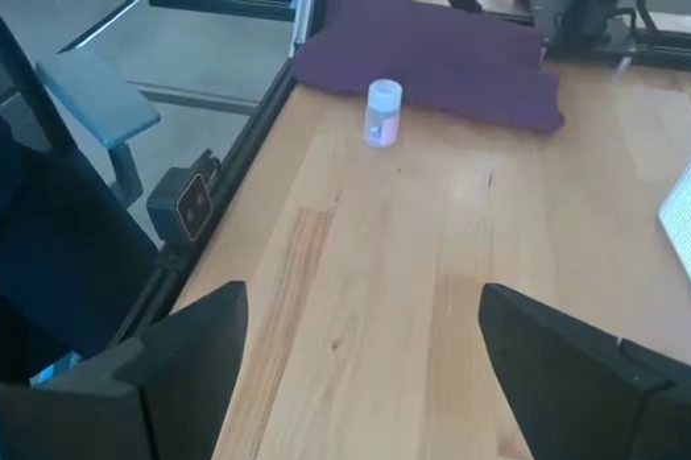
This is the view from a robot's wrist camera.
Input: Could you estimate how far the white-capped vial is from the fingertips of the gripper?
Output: 33.5 centimetres, roughly.
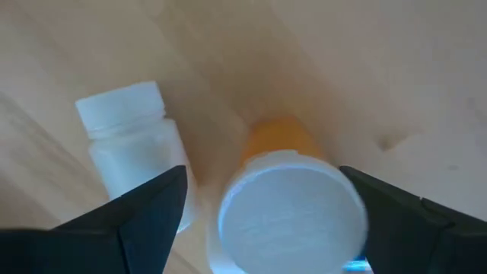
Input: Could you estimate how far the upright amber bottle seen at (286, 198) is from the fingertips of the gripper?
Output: 3.8 centimetres, roughly.
